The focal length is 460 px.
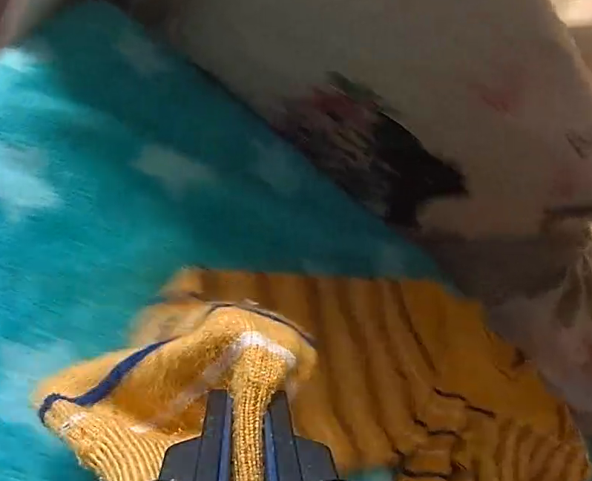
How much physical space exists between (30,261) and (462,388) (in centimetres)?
36.8

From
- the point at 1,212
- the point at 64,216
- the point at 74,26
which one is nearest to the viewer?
the point at 1,212

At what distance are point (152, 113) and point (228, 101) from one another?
8.6 cm

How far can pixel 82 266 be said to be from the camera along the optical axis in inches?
8.82

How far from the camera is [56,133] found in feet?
0.790

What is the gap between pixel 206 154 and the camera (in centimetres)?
32.6

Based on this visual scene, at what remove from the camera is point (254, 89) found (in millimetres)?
364

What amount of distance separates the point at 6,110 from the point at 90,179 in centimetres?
6.9

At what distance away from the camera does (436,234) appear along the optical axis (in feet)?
1.485

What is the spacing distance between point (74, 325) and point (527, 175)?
0.323 meters

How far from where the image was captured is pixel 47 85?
0.250 metres

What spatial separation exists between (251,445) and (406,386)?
26.9 centimetres

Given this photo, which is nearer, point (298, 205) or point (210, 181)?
point (210, 181)

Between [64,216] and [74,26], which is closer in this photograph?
[64,216]

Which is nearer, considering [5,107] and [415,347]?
[5,107]

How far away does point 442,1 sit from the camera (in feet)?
0.775

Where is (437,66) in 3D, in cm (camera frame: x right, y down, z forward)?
(9.3, -11.3, 27.1)

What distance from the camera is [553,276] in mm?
508

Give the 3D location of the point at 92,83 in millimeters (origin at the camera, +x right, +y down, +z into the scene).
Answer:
(-136, -111, 278)

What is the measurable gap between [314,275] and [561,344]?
434 mm

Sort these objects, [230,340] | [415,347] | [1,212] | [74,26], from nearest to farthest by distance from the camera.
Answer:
[230,340]
[1,212]
[74,26]
[415,347]

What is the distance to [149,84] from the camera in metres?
0.319

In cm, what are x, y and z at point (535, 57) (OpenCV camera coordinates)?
(15.3, -11.8, 24.4)
